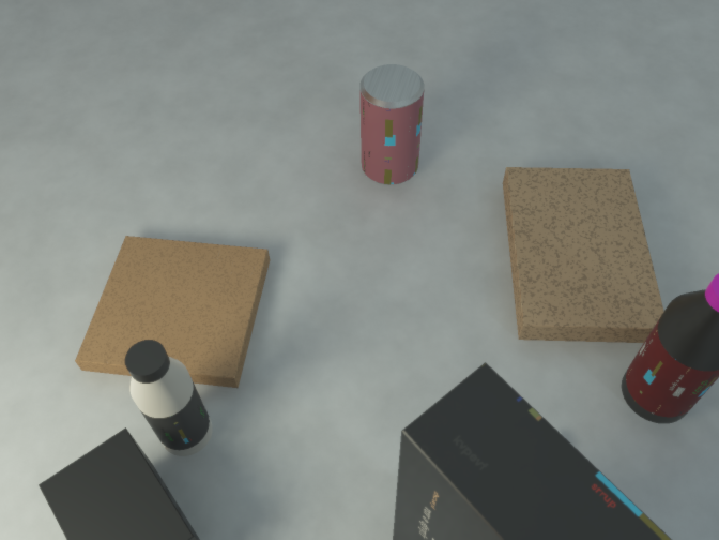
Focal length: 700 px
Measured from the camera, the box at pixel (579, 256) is 70 cm away.
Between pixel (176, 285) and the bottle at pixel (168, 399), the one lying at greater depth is pixel (176, 285).
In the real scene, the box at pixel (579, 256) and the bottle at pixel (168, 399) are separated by 42 cm, point to point.
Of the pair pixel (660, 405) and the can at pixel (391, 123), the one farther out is the can at pixel (391, 123).
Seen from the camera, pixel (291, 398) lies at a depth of 65 cm.
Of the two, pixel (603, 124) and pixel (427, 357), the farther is pixel (603, 124).
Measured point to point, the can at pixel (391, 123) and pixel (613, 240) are 26 cm apart.
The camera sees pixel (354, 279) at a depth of 73 cm.
